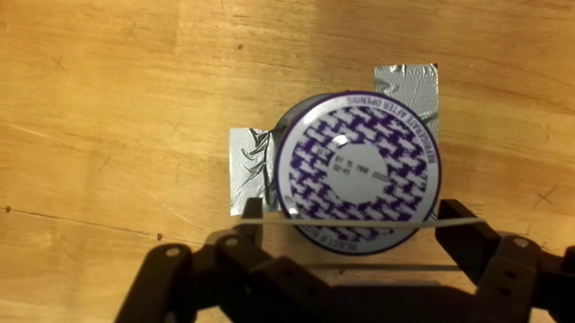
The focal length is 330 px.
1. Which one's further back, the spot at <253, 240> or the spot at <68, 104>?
The spot at <68, 104>
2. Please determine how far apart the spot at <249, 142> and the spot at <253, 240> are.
Around 15.0 centimeters
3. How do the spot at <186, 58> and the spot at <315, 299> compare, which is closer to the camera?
The spot at <315, 299>
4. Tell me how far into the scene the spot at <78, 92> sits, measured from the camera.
Around 27.1 centimeters
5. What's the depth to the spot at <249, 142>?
Around 26.6 centimeters
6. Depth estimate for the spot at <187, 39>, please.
Around 26.4 centimeters
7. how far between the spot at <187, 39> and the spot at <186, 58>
Around 1.5 centimeters
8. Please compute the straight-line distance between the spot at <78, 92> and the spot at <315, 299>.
Around 27.7 centimeters
